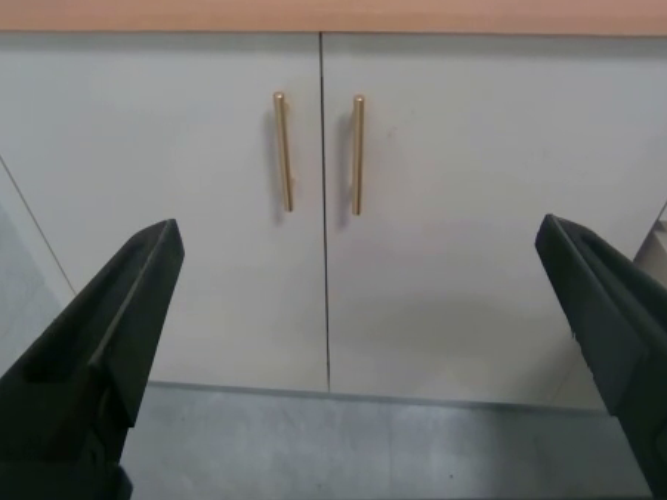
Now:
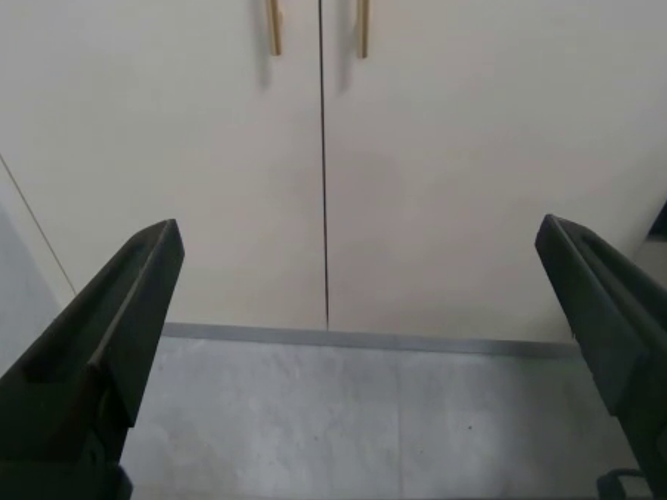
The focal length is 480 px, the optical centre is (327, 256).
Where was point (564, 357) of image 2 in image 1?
[538, 412]
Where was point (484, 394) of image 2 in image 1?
[464, 445]
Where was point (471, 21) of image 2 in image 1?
[443, 185]
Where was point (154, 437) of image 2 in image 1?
[181, 484]
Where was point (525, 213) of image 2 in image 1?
[494, 311]
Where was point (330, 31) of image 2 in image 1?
[331, 189]
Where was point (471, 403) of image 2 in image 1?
[452, 453]
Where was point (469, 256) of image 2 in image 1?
[448, 341]
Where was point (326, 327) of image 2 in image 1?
[327, 390]
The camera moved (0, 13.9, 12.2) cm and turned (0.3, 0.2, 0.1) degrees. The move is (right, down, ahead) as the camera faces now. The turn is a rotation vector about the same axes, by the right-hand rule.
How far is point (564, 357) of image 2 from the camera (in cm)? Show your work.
In image 1: (538, 412)
Lens distortion: small
Corrected for the turn = (538, 412) rotated by (-0.3, -0.2, -0.1) degrees = (537, 414)
Shift in y = 414 − 357 = 57 px
Pixels from centre = 414 − 256 = 158 px
Depth = (focal length × move down − pixels from centre × move ahead) ÷ shift = (480 × 13.9 − 158 × 12.2) ÷ 57 = (6672 − 1927.6) ÷ 57 = 4744.4 ÷ 57 = 83.2 cm
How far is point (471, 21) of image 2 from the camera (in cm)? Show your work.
In image 1: (443, 185)
Lens distortion: small
Corrected for the turn = (443, 185) rotated by (-0.3, -0.2, -0.1) degrees = (441, 187)
Shift in y = 187 − 21 = 166 px
Pixels from centre = 187 − 256 = -69 px
Depth = (focal length × move down − pixels from centre × move ahead) ÷ shift = (480 × 13.9 − (-69) × 12.2) ÷ 166 = (6672 − (-841.8)) ÷ 166 = 7513.8 ÷ 166 = 45.3 cm
